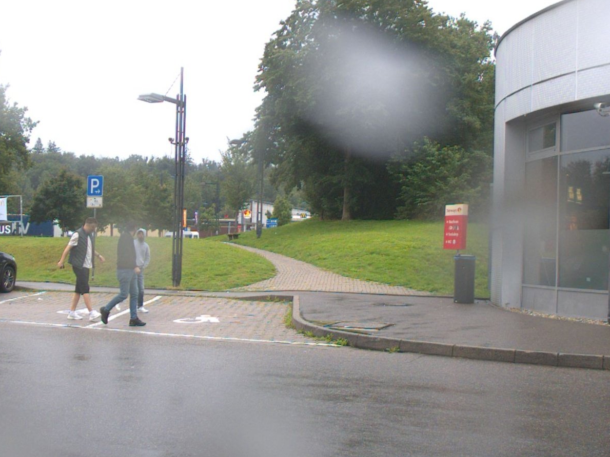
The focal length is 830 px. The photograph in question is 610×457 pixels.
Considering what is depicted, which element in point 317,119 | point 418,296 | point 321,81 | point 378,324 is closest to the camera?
point 378,324

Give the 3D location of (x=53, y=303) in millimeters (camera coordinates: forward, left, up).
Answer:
(18996, 5861, -1679)

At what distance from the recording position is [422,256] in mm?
29078

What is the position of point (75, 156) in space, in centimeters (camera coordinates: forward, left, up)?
(2452, 689, 208)

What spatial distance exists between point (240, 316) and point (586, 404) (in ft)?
30.0

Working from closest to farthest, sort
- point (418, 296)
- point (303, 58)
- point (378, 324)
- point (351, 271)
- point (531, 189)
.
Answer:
point (378, 324)
point (531, 189)
point (418, 296)
point (351, 271)
point (303, 58)

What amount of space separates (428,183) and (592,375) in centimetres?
3227

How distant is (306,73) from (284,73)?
182cm

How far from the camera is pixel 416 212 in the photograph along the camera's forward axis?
43966 mm

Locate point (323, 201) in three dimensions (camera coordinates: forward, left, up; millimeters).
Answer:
(54038, -1182, 1659)

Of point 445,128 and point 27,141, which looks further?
point 27,141

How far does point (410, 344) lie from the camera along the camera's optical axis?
11.2m

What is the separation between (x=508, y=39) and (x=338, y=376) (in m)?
10.5

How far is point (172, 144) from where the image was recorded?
23092mm

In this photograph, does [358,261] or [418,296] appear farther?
[358,261]

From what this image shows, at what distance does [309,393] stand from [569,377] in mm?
3216

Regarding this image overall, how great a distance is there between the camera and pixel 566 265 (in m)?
15.7

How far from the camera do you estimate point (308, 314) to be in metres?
14.7

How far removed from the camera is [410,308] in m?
15.9

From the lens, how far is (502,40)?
1778cm

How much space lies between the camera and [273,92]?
44.2 meters

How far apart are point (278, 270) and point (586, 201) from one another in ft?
30.0

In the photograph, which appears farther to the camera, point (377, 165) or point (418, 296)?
point (377, 165)
